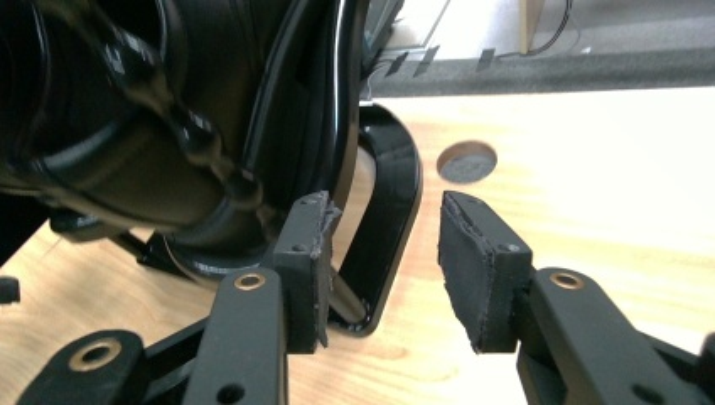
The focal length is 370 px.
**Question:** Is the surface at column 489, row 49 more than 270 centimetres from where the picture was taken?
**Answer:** No

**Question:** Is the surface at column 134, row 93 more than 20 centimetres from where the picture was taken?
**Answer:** No

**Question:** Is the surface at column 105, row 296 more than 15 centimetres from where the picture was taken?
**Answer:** Yes

